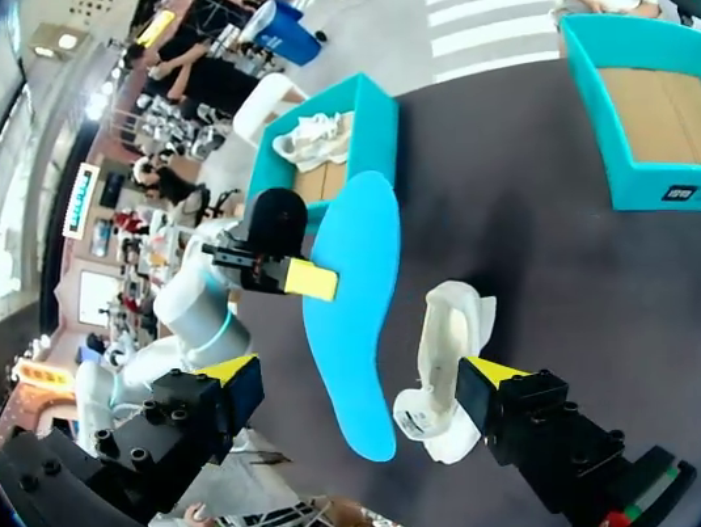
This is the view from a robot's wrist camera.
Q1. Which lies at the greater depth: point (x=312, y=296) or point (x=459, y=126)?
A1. point (x=459, y=126)

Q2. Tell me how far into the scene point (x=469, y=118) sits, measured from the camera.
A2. 45 cm

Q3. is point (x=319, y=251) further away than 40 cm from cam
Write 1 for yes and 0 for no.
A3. 0

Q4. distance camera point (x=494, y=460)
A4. 32 cm

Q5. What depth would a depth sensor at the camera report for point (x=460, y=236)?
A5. 44 cm

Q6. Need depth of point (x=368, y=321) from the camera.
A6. 18 cm

